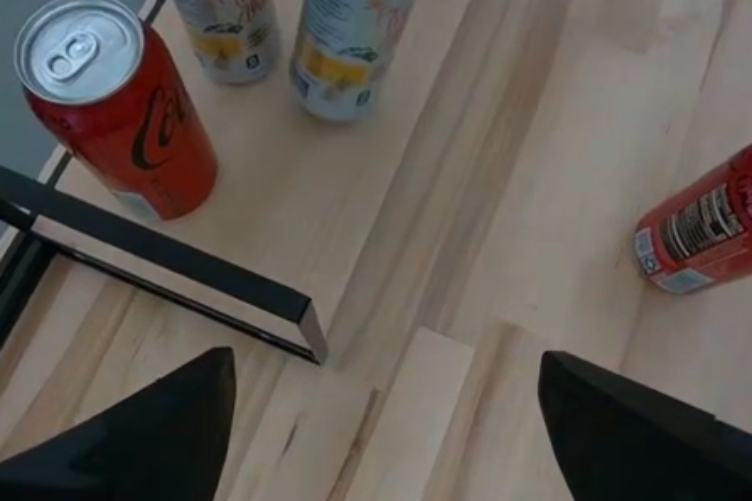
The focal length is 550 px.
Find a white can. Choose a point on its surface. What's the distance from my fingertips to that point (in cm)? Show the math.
Where the fingertips would meet: at (403, 380), depth ≈ 11.0 cm
White can: at (245, 16), depth ≈ 30.0 cm
Forward = object depth - fingertip depth = 30.0 - 11.0 = 19.0 cm
Right of the fingertips ≈ -6.9 cm
Down from the fingertips ≈ -16.8 cm
Distance = √(forward² + right² + down²) = √(19.0² + (-6.9)² + (-16.8)²) = 26.3 cm
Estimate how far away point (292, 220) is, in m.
0.340
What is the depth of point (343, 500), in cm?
34.4
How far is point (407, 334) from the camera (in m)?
0.368
